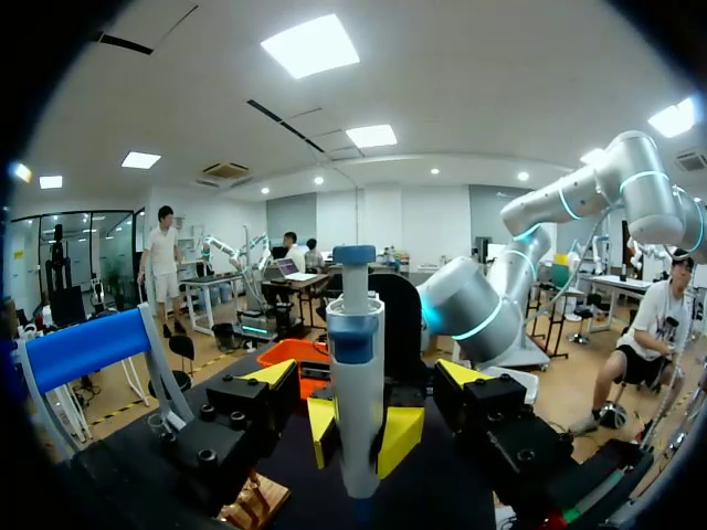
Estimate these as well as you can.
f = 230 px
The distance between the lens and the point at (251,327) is 2.5 meters.
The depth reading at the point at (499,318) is 0.3 meters.
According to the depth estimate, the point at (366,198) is 5.1 meters from the camera.
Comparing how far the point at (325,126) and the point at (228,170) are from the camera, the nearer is the point at (325,126).
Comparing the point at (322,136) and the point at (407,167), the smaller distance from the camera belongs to the point at (322,136).
